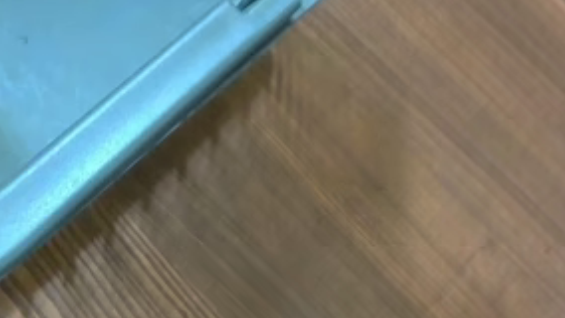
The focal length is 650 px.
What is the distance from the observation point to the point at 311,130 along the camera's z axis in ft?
1.726

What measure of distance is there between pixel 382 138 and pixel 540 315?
0.625ft

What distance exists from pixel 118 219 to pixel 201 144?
0.088 meters

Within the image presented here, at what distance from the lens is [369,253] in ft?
1.648

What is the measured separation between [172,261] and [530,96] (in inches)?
15.09

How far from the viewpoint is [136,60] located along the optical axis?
1.508ft

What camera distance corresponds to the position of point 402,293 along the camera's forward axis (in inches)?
19.68

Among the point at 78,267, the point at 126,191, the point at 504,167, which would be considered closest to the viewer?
the point at 78,267

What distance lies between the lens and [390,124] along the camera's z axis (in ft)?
1.839

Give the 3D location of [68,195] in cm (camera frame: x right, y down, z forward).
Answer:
(-4.8, 0.8, 14.0)

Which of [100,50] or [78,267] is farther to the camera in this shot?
[100,50]

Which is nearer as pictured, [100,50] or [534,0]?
[100,50]

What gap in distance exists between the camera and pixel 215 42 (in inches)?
6.71

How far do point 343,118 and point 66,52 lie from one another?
0.743 feet

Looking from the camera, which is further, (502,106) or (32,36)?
(502,106)

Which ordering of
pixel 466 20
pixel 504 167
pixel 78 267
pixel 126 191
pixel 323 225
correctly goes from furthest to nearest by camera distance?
pixel 466 20, pixel 504 167, pixel 323 225, pixel 126 191, pixel 78 267

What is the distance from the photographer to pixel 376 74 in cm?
57.6

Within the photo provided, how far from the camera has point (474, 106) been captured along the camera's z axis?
606 millimetres

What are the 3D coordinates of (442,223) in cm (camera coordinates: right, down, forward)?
(12.7, 5.3, 54.1)

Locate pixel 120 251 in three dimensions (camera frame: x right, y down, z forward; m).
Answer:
(-0.110, 0.063, 0.425)

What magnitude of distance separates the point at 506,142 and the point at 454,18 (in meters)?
0.127

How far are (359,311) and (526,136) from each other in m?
0.248

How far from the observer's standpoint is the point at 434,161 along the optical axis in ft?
1.847
